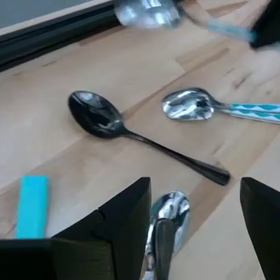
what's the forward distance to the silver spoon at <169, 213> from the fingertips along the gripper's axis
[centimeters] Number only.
8.1

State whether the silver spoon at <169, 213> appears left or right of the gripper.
left

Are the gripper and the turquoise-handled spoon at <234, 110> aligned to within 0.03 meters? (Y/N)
N.

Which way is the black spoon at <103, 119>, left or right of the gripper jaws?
left

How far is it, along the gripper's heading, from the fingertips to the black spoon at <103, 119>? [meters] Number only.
0.124

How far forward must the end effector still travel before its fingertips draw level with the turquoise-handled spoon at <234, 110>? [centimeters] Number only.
20.0

